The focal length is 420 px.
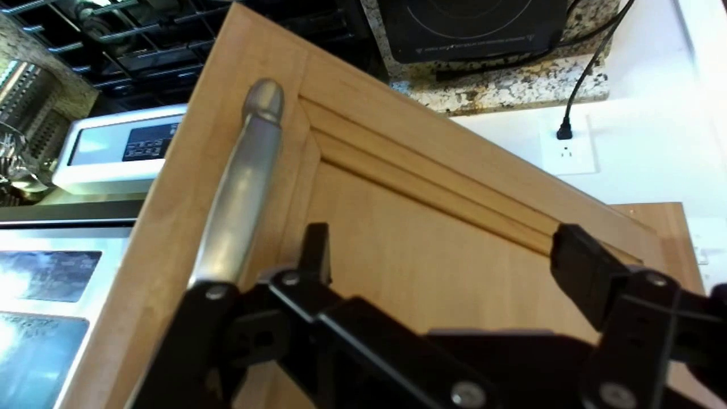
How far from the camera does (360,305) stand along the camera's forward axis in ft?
0.316

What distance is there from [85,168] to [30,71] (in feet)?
1.119

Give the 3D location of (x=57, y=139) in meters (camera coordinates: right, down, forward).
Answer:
(-0.843, -0.181, 1.139)

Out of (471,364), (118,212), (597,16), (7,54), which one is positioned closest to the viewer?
(471,364)

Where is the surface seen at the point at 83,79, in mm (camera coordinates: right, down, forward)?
(-699, -313, 1032)

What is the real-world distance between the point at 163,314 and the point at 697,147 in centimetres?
80.6

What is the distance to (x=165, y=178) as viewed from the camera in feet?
0.458

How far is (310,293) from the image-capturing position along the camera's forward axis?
0.109 m

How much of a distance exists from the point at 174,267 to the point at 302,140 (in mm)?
74

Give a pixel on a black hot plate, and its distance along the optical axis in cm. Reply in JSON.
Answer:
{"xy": [472, 26], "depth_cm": 70.1}

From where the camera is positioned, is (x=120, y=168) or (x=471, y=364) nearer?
(x=471, y=364)

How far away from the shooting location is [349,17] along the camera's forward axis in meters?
0.769

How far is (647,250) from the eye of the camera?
12.15 inches

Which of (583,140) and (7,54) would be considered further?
(7,54)

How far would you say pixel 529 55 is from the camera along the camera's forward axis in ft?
2.663

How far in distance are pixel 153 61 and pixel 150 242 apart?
0.972 metres

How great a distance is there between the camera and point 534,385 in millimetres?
81

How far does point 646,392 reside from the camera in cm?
7.0
